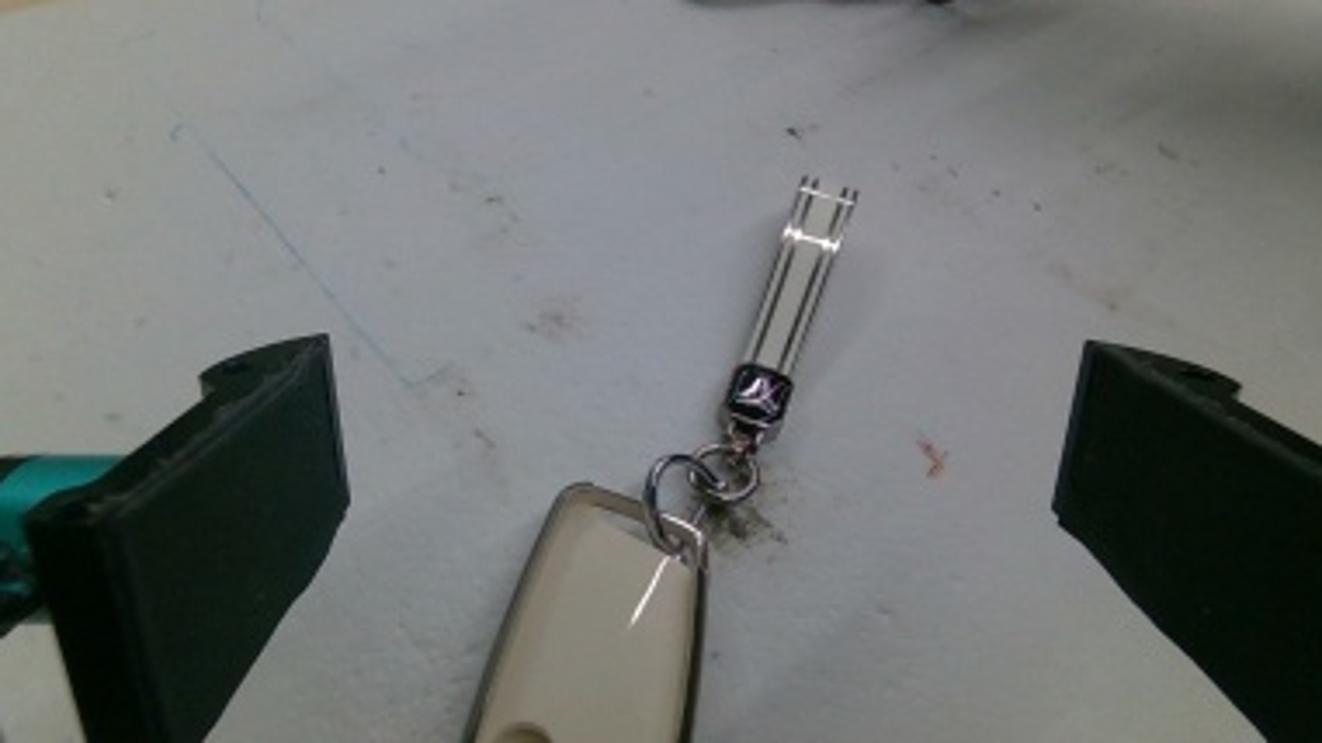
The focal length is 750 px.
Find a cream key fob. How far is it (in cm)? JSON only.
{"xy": [591, 668], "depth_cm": 14.1}
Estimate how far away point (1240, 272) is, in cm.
24.4
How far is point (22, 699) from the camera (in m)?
0.138
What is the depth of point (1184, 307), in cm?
23.2
